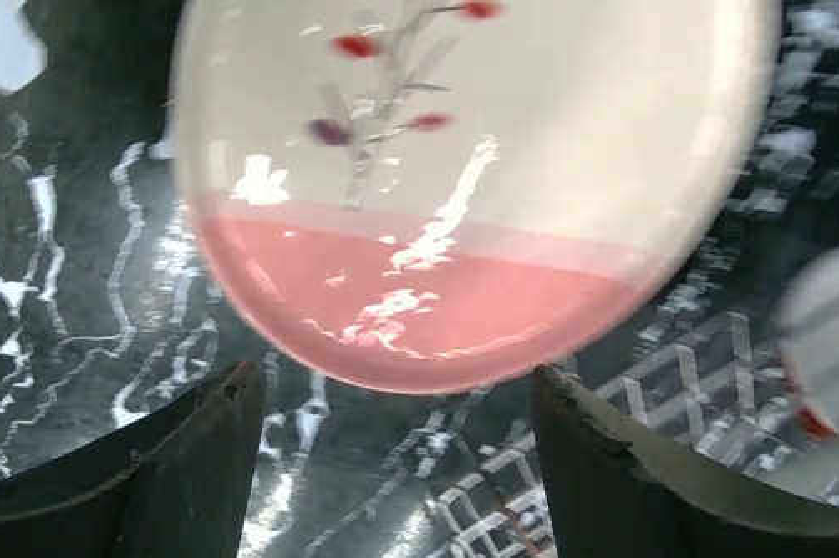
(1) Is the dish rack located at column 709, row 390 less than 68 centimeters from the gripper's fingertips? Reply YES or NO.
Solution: YES
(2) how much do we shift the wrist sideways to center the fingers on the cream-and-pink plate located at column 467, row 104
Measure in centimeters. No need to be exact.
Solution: For the cream-and-pink plate located at column 467, row 104: 2 centimeters right.
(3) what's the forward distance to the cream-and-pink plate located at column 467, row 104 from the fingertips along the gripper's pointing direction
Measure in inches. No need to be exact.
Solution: That'd be 4 inches.
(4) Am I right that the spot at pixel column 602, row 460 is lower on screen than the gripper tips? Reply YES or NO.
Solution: YES.
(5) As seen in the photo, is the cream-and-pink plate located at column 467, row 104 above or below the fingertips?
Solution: The cream-and-pink plate located at column 467, row 104 appears above the fingertips in the photo.
